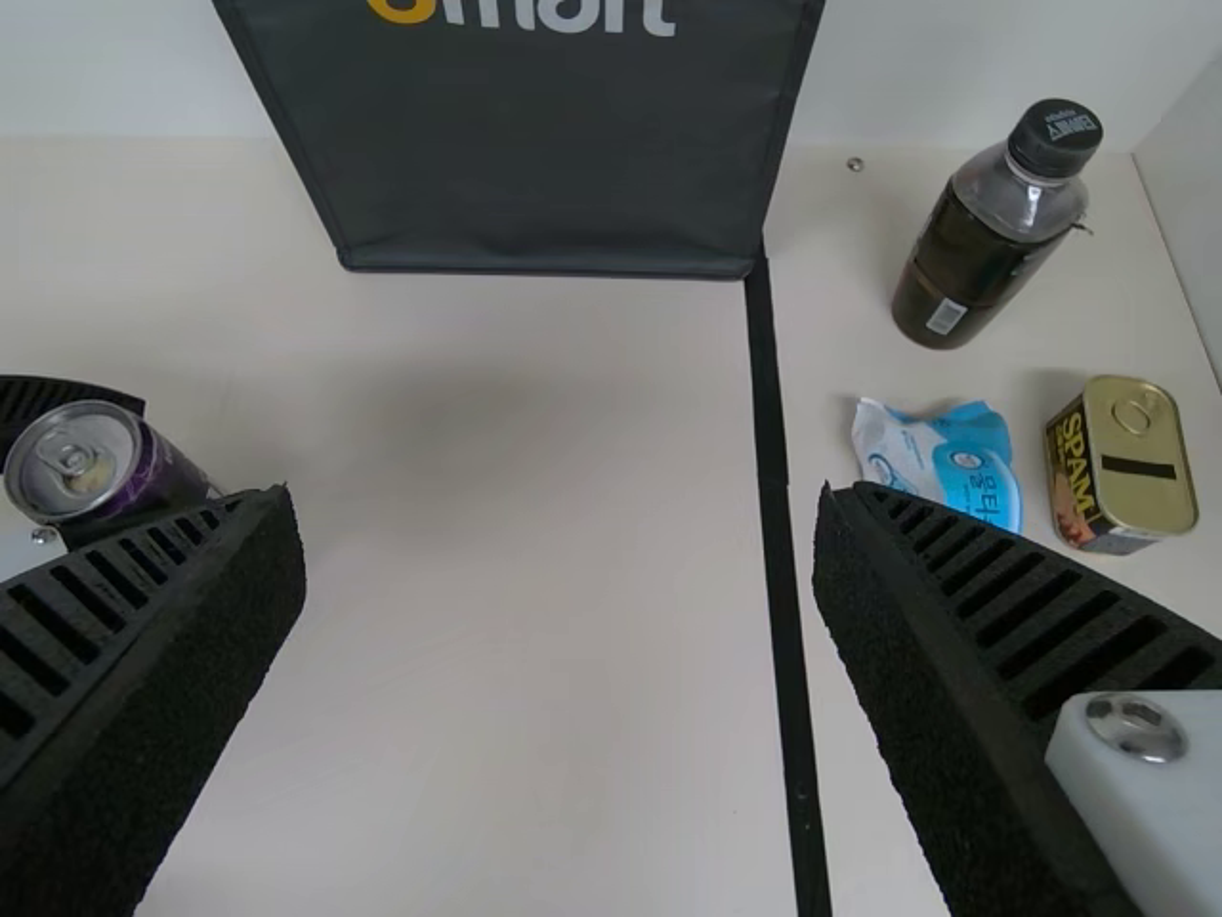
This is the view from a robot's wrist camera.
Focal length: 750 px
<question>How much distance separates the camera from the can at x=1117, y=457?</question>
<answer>Roughly 17.0 in from the viewpoint.</answer>
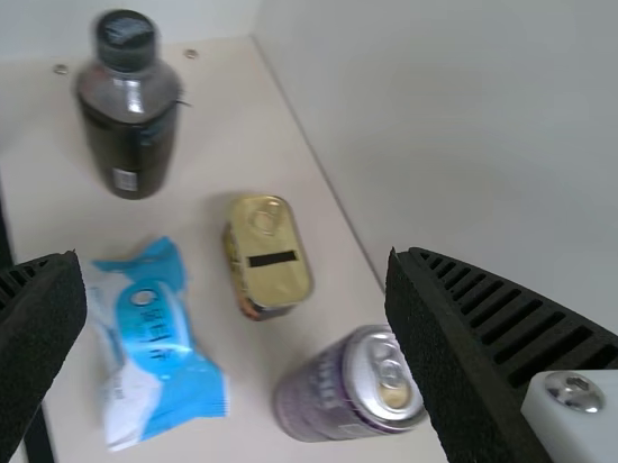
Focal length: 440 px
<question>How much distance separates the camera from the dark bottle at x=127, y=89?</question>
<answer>Roughly 11.7 in from the viewpoint.</answer>
